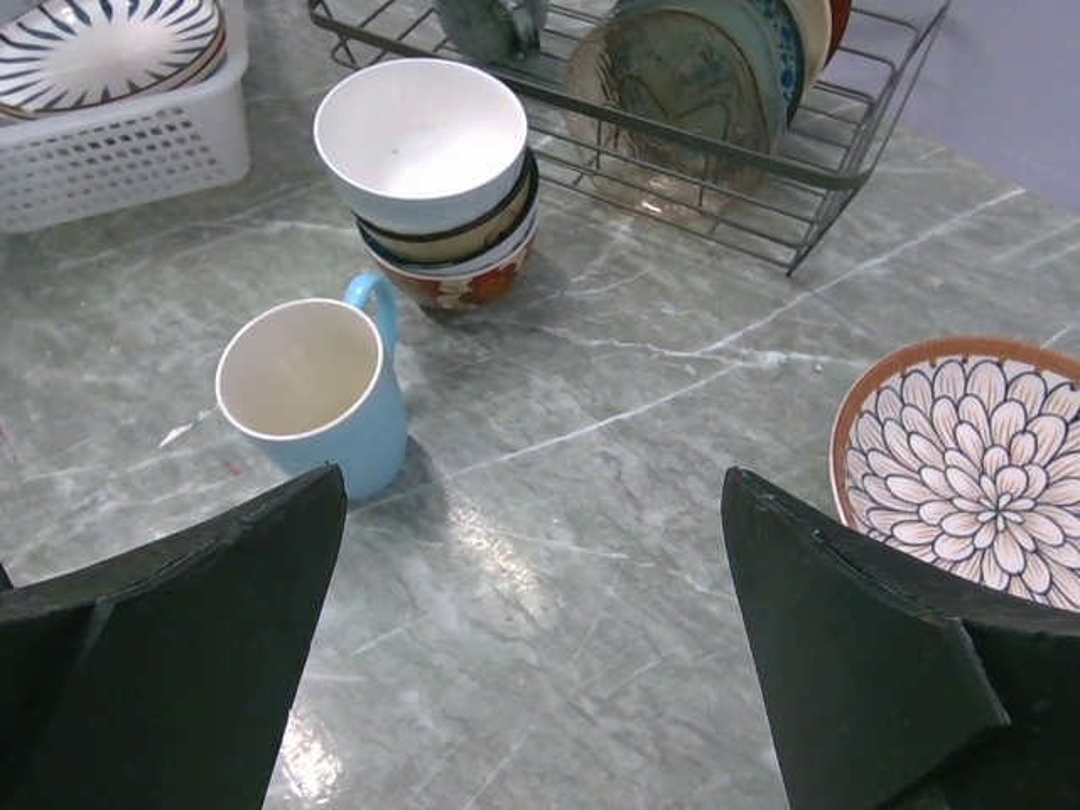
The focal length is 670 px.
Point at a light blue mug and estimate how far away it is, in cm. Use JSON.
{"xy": [306, 383], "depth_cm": 36.9}
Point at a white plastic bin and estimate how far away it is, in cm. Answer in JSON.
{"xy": [129, 152], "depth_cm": 46.5}
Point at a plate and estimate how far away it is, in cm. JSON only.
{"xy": [954, 454], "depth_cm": 39.2}
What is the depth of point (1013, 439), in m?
0.39
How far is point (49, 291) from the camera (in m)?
0.49
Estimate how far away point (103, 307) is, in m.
0.48
